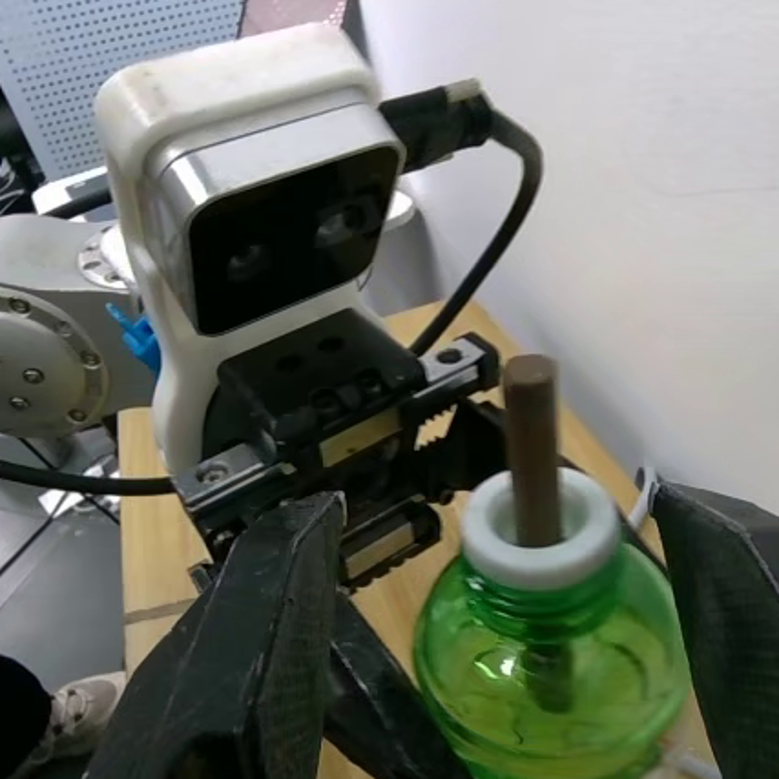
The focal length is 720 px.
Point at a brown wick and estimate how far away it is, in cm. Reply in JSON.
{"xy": [531, 447], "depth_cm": 9.7}
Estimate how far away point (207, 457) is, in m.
0.163
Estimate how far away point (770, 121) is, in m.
0.276
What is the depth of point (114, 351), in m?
0.209
